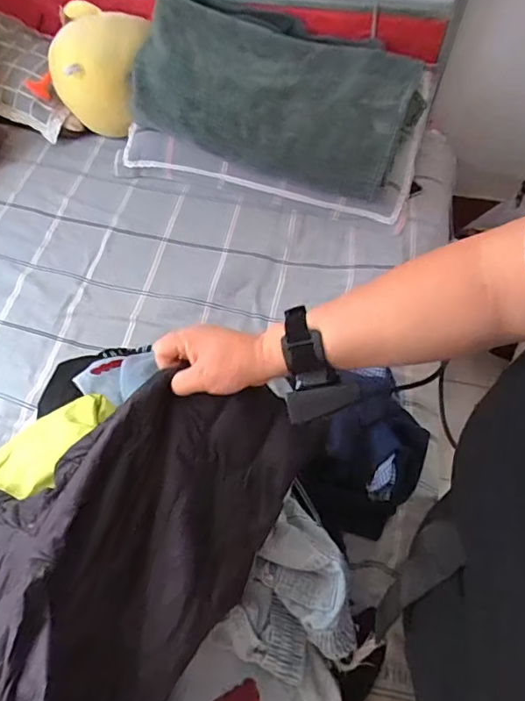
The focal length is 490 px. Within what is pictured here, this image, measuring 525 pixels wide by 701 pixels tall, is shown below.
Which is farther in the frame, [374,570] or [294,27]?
[294,27]

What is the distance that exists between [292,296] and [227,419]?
22.60 inches

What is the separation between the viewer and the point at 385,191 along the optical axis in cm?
109.6

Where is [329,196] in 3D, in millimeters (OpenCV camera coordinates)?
(150, -349, 1107)

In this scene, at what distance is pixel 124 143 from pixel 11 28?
0.506m

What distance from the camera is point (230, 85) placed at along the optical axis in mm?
1078

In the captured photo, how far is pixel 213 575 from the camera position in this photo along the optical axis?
473 millimetres

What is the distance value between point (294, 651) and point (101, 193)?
1.061m

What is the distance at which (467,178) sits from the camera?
1.547 metres

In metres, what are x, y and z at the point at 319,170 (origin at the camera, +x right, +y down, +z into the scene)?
(0.123, -0.394, 1.064)

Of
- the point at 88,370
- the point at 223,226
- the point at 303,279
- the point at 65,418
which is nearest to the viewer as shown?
the point at 65,418

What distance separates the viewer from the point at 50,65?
3.825 ft

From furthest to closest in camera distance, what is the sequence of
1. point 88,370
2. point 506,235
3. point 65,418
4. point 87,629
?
point 88,370 > point 65,418 > point 87,629 > point 506,235

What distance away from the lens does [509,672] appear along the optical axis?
1.141ft

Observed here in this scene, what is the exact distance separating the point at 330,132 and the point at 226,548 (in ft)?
2.884

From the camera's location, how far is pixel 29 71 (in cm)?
121.3

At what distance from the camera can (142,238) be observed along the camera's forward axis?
1.062 metres

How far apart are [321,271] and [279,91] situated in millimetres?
411

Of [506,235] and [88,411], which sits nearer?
[506,235]

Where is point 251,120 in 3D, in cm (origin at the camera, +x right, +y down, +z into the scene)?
(-2.4, -50.1, 104.8)

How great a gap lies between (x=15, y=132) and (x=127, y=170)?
0.333m

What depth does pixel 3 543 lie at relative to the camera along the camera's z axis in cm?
49.3
